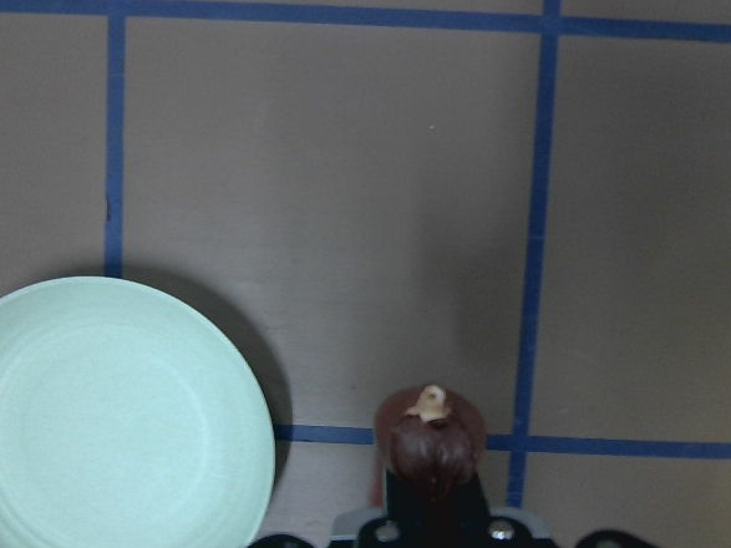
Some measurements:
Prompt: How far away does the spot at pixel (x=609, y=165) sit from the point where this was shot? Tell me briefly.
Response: 12.7 inches or so.

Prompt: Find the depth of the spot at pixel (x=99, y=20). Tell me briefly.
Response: I'd say 12.8 inches.

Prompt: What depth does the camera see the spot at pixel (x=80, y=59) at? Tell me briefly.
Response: Roughly 12.9 inches.

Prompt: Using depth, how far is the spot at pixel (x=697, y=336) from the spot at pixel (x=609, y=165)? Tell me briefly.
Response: Best guess: 4.5 inches.

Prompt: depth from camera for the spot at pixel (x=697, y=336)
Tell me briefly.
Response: The depth is 12.9 inches.

